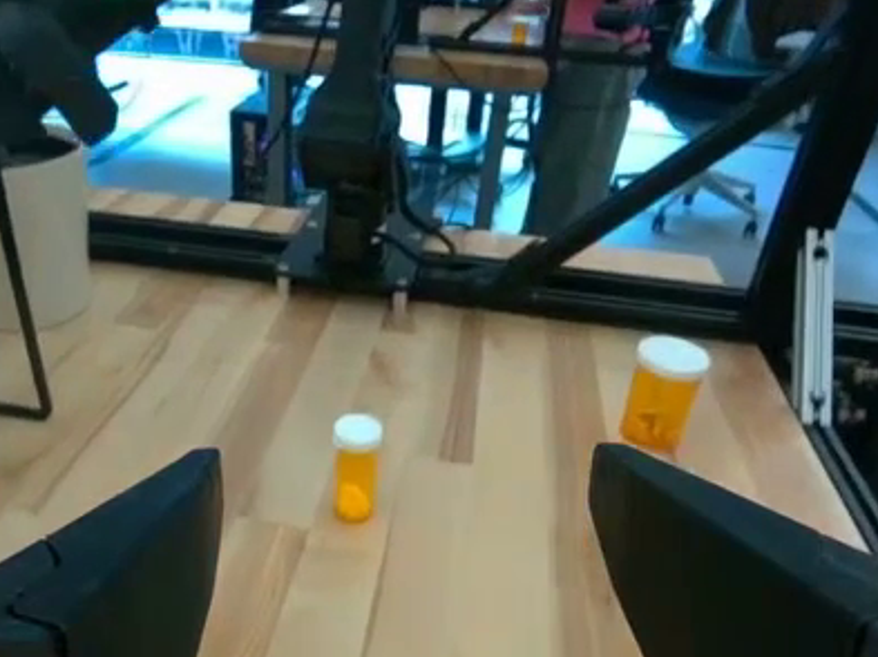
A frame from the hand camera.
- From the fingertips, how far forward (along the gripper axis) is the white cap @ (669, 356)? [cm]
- About 34.2 centimetres.
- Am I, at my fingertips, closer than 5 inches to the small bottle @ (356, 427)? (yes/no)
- No.
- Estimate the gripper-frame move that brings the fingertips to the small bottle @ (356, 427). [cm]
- Left by 0.2 centimetres, then down by 11.9 centimetres, then forward by 26.4 centimetres.
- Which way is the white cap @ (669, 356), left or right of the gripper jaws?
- Right.
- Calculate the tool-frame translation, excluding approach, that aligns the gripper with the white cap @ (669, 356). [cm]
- Right by 20.1 centimetres, then down by 10.6 centimetres.
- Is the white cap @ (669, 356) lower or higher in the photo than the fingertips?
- Higher.
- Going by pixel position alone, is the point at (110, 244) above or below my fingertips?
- Above.
